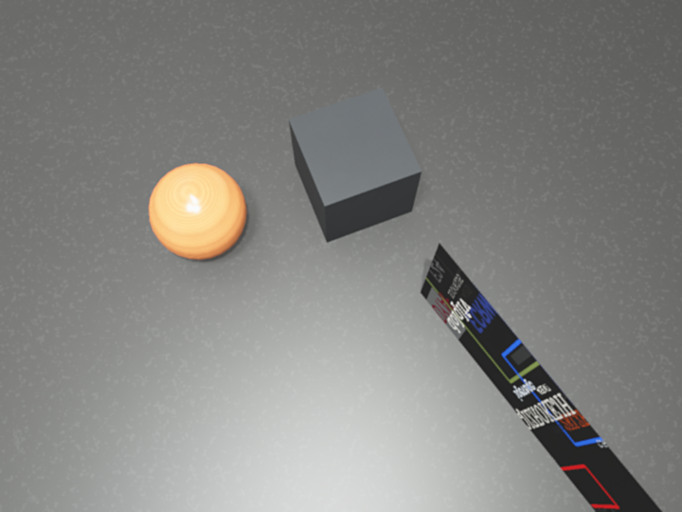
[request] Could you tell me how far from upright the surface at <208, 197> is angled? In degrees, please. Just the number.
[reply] 67
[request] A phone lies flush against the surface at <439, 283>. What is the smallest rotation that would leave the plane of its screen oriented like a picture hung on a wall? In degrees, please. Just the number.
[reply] 0
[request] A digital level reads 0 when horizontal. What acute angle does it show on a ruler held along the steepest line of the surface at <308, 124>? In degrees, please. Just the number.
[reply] 0
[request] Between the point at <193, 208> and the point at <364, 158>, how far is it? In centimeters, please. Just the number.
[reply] 7
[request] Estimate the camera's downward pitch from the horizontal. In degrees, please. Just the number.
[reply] 71
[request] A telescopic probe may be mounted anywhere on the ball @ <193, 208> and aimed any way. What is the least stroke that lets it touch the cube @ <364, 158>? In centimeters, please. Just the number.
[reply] 3
